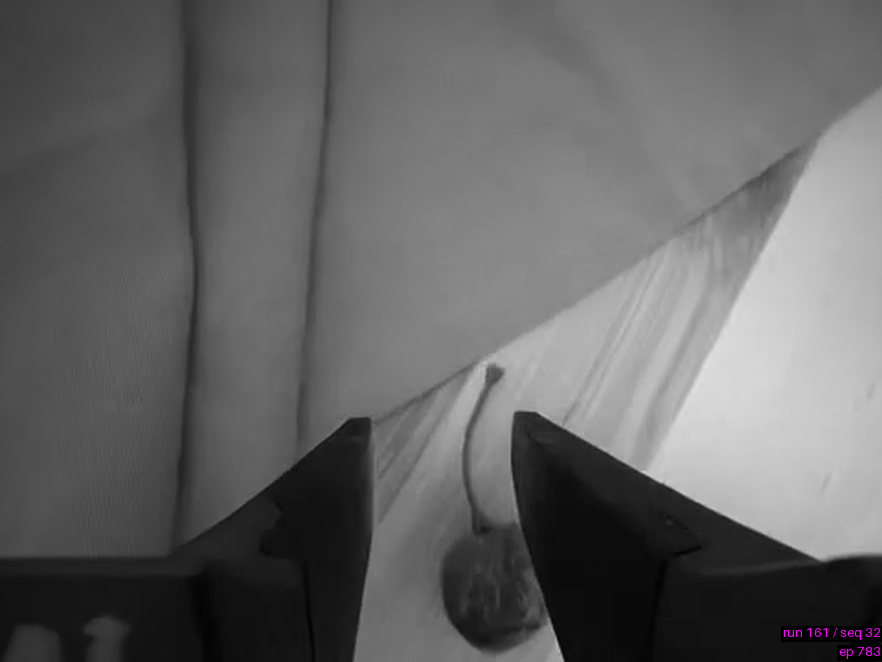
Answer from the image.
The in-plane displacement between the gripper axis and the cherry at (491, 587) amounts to 1.1 centimetres to the right and 3.2 centimetres down.
